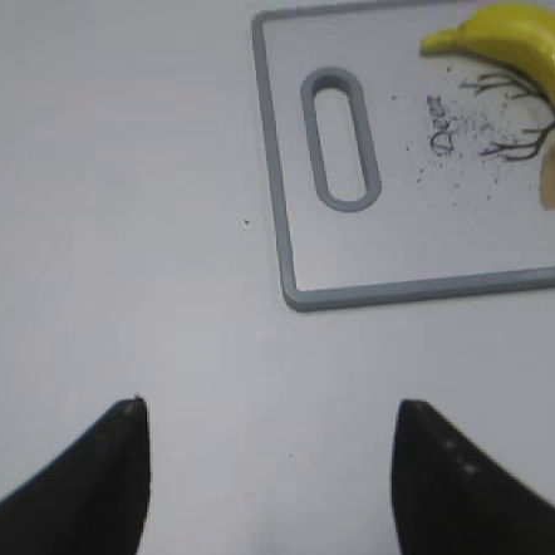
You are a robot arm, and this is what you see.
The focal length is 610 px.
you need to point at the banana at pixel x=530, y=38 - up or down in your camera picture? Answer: up
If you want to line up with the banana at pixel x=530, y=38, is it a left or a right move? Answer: right
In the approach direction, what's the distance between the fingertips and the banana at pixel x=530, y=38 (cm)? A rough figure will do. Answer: 31 centimetres
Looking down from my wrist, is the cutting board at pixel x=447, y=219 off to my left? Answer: no
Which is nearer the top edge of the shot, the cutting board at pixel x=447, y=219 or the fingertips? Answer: the cutting board at pixel x=447, y=219
